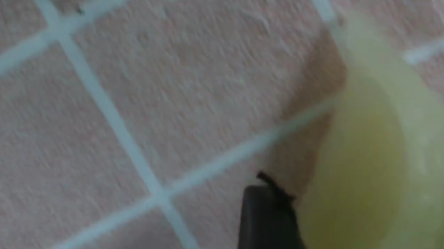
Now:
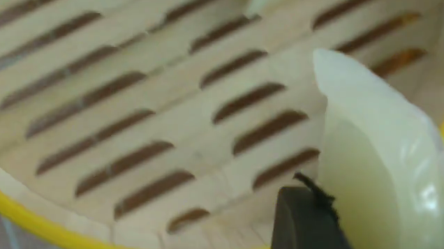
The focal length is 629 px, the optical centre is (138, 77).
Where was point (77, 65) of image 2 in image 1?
out of view
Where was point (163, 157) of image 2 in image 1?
out of view
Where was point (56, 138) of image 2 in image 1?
out of view
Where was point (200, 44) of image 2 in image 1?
out of view
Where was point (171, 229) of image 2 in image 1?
out of view
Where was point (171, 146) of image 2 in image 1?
out of view
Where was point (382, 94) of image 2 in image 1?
moved
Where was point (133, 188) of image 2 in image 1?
out of view
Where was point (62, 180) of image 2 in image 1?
out of view
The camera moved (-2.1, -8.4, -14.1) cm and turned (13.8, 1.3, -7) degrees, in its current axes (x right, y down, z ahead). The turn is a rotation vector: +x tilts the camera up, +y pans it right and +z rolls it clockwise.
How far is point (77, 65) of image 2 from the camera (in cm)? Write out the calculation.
Same point in image 1: out of view, so can't triangulate
Depth by eye ≈ 24.0 cm
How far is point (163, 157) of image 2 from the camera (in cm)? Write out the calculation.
Same point in image 1: out of view, so can't triangulate
Depth by eye ≈ 23.9 cm
